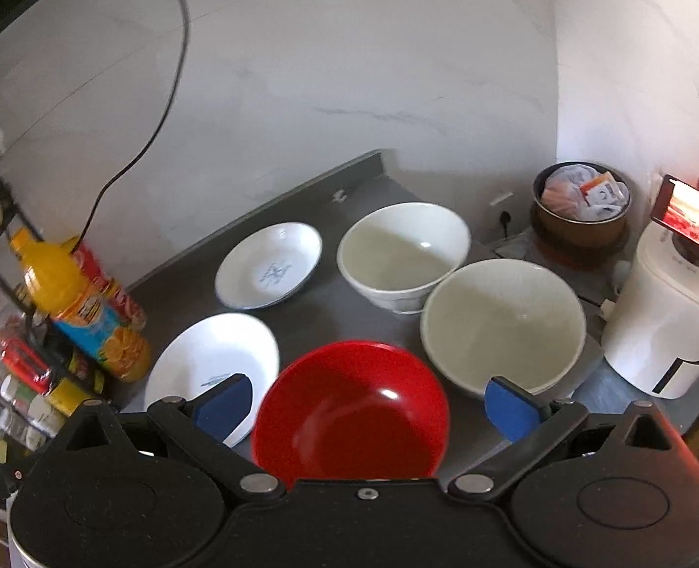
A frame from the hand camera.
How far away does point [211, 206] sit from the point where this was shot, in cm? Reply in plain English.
Point [211, 206] is at a depth of 57.8 cm.
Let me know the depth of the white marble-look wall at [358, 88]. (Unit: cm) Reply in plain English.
The camera is separated from the white marble-look wall at [358, 88] by 56.3 cm.
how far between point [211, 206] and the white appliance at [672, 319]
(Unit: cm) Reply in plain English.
The distance from point [211, 206] to the white appliance at [672, 319] is 74.1 cm.
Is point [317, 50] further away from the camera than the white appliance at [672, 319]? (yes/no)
yes
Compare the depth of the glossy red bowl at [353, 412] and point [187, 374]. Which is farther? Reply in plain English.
Of the glossy red bowl at [353, 412] and point [187, 374], the more distant from the viewpoint is point [187, 374].
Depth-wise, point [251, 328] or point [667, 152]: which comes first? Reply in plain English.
In this photo, of point [251, 328] and point [667, 152], the one closer to the camera is point [251, 328].
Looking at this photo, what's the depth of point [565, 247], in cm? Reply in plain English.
The distance from the camera to point [565, 247] comes out to 67.9 cm.
